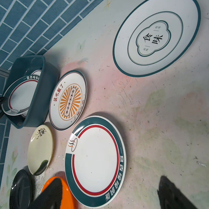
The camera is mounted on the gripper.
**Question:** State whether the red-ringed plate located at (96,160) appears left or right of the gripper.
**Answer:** Left

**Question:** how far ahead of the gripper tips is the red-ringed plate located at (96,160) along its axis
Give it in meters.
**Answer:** Approx. 0.161 m

